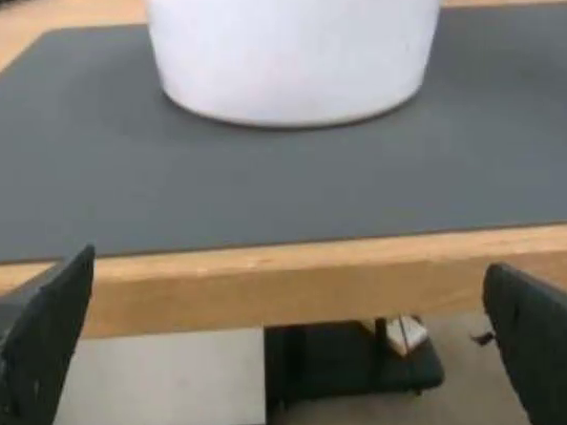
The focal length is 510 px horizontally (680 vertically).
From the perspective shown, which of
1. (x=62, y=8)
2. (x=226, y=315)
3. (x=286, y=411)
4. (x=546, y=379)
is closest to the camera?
(x=546, y=379)

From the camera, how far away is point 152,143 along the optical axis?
0.302 metres

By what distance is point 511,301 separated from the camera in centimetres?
11.6

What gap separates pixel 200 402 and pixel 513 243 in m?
0.982

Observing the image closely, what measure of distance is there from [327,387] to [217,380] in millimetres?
301

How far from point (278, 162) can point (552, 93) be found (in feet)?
0.672

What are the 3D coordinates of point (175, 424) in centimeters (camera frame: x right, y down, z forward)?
(-24.7, 36.2, 112.1)

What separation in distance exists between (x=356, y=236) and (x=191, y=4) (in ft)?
0.476

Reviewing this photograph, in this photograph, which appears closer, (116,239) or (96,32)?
(116,239)

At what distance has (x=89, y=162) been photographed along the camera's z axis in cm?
28.4

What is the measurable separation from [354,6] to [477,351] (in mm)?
1284

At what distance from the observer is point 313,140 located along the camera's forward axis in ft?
1.003

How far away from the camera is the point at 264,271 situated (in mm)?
215

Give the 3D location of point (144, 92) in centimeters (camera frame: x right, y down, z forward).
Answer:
(-10.3, -6.5, 37.5)

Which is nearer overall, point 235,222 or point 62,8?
point 235,222

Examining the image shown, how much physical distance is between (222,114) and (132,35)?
249mm

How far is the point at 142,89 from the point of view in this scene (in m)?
0.383

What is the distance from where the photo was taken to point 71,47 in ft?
1.591

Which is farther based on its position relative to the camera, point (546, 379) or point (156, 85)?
point (156, 85)

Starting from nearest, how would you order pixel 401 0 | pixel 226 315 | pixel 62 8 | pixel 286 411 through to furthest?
1. pixel 226 315
2. pixel 401 0
3. pixel 62 8
4. pixel 286 411

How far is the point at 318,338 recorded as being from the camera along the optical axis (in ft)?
4.513

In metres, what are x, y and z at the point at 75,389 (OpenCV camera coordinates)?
(-0.457, 0.290, 1.061)

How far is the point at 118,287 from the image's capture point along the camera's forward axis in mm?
210
